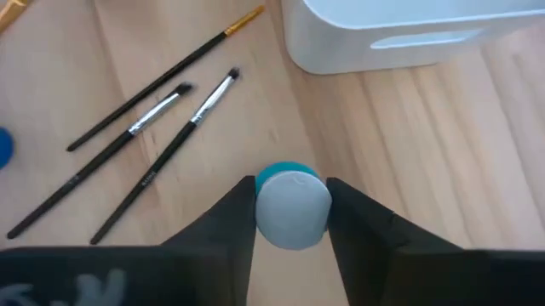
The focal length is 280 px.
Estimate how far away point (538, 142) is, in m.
0.203
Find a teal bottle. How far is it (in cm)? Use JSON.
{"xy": [292, 206], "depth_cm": 9.4}
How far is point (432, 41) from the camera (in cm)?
14.9
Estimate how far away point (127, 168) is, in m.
0.186
